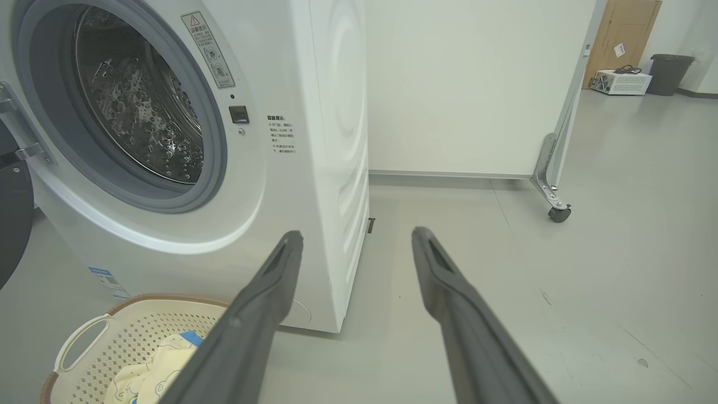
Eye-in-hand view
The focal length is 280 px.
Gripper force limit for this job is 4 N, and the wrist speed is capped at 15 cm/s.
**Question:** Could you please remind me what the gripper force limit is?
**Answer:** It is 4 N.

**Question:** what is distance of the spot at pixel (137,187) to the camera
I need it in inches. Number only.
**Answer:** 18.9

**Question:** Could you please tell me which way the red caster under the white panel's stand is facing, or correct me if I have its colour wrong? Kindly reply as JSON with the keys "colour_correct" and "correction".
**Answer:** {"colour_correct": false, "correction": "The caster under the white panel's stand is black, not red."}

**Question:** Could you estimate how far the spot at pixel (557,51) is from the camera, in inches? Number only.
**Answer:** 31.1

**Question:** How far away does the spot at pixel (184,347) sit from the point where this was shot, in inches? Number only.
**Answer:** 18.9

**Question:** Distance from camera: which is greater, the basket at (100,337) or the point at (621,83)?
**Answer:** point at (621,83)

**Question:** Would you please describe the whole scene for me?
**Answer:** A white front-loading washing machine stands on the left with its round door open, and a perforated basket holding some fabric sits on the floor in front of it. A large white panel on a wheeled stand is behind it, and a dark bin and a white boxy appliance are near a wooden door in the background. Two dark gripper fingers reach into the view from the bottom.

